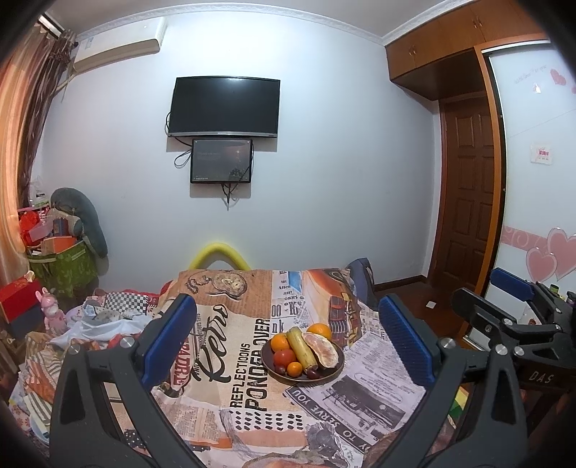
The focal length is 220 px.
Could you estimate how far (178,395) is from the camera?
0.307 meters

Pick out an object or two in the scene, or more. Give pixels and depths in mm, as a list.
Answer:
- dark plate (326, 379): 398 mm
- television (224, 107): 1238 mm
- newspaper-print tablecloth (230, 389): 352 mm
- red tomato (284, 357): 419 mm
- banana (302, 346): 435 mm

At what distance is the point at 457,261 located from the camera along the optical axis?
170.0cm

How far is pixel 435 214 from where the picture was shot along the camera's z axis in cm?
197.6

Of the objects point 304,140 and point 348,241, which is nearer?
point 304,140

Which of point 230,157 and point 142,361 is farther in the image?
point 230,157

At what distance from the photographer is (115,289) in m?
1.313

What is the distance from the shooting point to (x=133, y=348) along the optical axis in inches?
2.54

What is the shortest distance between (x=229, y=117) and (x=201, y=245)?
2.915 ft

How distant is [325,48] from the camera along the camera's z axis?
1357mm

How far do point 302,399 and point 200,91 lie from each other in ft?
5.326

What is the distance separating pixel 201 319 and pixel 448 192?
2.323m

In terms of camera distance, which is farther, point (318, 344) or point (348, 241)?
point (348, 241)

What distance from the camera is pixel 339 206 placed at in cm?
168.6

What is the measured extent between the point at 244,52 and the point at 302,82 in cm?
51.1

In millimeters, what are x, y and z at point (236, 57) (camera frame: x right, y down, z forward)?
(-384, -1277, 1218)

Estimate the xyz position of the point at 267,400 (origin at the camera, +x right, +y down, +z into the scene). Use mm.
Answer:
(-41, 327, 337)

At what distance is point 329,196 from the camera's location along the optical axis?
1.646m
